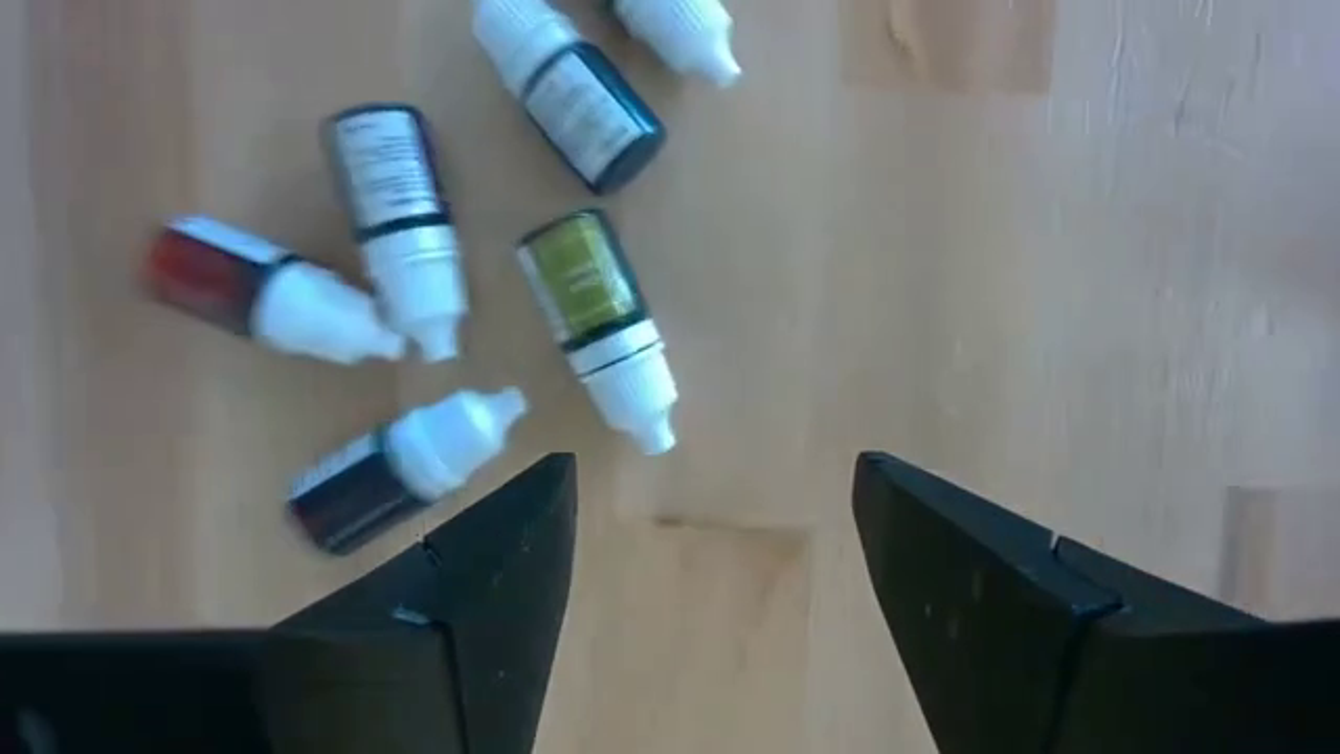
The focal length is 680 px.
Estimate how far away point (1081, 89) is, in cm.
13.9
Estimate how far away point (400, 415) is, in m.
0.132
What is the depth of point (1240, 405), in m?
0.143
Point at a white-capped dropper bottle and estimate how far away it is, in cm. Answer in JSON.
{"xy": [384, 478], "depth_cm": 13.0}
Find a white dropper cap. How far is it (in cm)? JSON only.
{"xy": [631, 388], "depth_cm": 13.0}
